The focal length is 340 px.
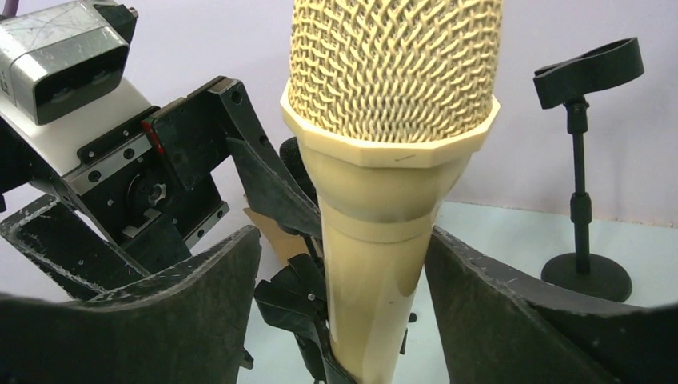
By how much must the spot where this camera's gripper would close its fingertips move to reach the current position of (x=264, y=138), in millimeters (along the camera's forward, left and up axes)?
(76, 50, 53)

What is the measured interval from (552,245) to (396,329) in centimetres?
58.6

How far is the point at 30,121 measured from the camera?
153mm

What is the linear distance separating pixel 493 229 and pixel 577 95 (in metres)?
0.356

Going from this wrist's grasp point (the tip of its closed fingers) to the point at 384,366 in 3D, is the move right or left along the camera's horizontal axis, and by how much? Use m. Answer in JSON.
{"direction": "right", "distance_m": 0.019}

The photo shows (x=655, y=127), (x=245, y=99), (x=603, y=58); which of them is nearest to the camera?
(x=245, y=99)

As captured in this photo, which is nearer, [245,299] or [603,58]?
[245,299]

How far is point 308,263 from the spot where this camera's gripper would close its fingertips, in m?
0.059

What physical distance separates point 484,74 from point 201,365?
0.310 ft

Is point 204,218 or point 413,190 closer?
point 413,190

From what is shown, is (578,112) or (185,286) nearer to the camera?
(185,286)

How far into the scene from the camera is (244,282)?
0.124 m

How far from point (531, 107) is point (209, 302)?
699 millimetres

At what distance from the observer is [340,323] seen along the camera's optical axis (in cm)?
13.2

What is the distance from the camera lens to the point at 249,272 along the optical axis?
0.133 m

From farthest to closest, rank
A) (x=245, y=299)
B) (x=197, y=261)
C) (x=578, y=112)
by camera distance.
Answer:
(x=578, y=112)
(x=245, y=299)
(x=197, y=261)

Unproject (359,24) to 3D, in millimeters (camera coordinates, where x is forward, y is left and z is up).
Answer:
(61, -3, 30)

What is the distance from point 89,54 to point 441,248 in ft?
0.510

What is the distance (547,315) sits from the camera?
6.1 centimetres

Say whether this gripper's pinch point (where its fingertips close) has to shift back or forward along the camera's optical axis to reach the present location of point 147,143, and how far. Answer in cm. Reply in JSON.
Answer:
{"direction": "forward", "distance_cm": 3.9}

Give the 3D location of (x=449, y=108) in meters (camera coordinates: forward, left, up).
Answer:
(0.067, -0.021, 0.017)

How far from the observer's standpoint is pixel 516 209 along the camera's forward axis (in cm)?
74.4

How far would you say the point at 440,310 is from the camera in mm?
124

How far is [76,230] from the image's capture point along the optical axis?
0.144m

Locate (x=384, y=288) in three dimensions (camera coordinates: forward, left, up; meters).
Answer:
(0.110, -0.014, -0.030)

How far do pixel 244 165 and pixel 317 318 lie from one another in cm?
11.3

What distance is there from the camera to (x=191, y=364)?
81mm
